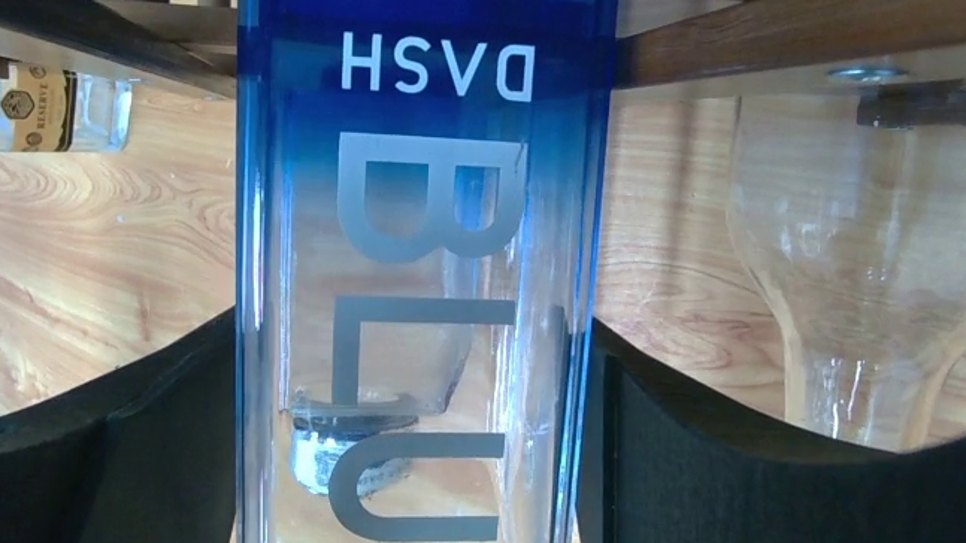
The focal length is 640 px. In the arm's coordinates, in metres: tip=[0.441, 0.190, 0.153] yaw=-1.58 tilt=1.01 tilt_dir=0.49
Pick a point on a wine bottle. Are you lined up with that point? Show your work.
Wine bottle: at (427, 251)
Going straight down, the gripper lands at: (619, 274)
Offset right in the picture ~ 0.034 m (measured in the arm's xy plane; from this camera angle, the point appears left of the landing spot)
Offset up in the picture ~ 0.017 m
Picture right, in the arm's axes = (cos(yaw), sin(yaw)) = (cos(-1.58), sin(-1.58)) = (-0.009, -1.000)
Picture up, in the arm's axes = (-sin(yaw), cos(yaw)) = (1.000, -0.009)
Move = offset right * picture right + offset up * picture up = 0.034 * (-0.009, -1.000) + 0.017 * (1.000, -0.009) = (0.017, -0.034) m
Goal = tip + move = (0.441, 0.190) + (0.017, -0.034) = (0.458, 0.156) m
Distance to move = sqrt(0.017**2 + (-0.034)**2) = 0.038 m
Lined up (within 0.02 m)? 0.038 >= 0.02, so no
